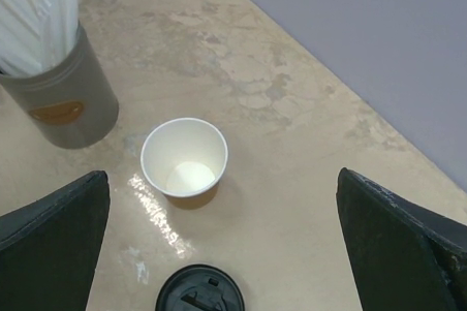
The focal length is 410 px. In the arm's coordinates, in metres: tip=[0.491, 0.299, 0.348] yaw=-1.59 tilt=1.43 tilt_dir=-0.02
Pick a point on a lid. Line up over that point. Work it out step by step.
Lid: pixel (200, 309)
Where the gripper would land: (225, 307)
Gap right in the picture ~ -0.025 m
Gap up in the picture ~ -0.001 m
Picture right, in the arm's axes = (cos(yaw), sin(yaw)) = (cos(-1.59), sin(-1.59)) = (-0.019, -1.000)
Picture up, in the arm's axes = (-sin(yaw), cos(yaw)) = (1.000, -0.019)
Move = gap right * picture right + gap up * picture up = -0.025 * (-0.019, -1.000) + (-0.001) * (1.000, -0.019) = (-0.001, 0.025) m
New position = tip + move = (0.491, 0.299) + (-0.001, 0.025) = (0.490, 0.324) m
Distance to move = sqrt((-0.001)**2 + 0.025**2) = 0.025 m
Lined up to begin with (within 0.02 m)? 0.025 >= 0.02, so no
